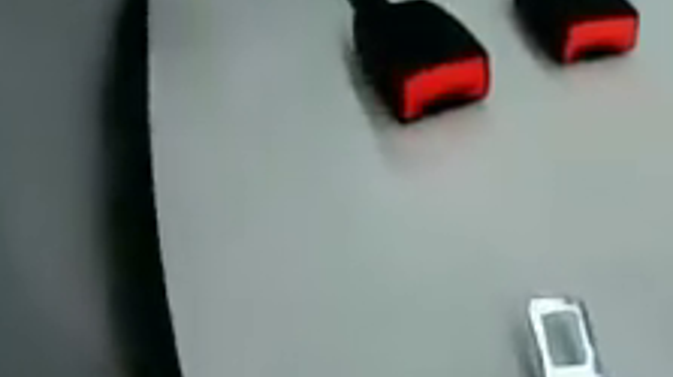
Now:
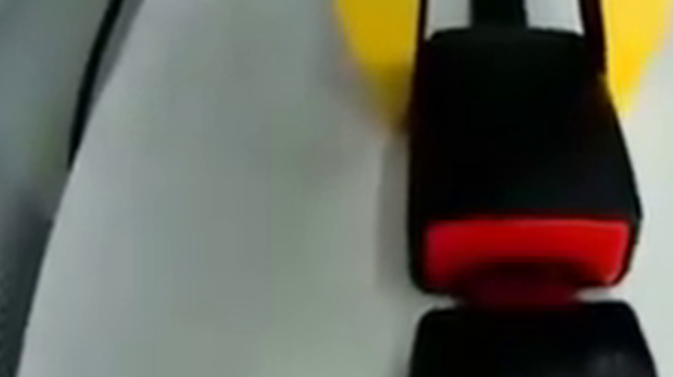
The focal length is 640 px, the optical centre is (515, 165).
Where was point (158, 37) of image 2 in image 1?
[170, 49]
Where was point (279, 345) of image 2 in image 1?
[318, 165]
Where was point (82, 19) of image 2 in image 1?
[101, 50]
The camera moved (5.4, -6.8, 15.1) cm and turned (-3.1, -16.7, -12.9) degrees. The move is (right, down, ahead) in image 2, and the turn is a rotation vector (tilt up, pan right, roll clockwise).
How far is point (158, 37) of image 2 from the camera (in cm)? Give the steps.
In image 1: (170, 49)
Lens distortion: too large to triangulate
Depth by eye ~ 20.2 cm
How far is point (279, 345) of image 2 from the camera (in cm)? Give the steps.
In image 1: (318, 165)
Lens distortion: too large to triangulate
Depth by eye ~ 14.0 cm
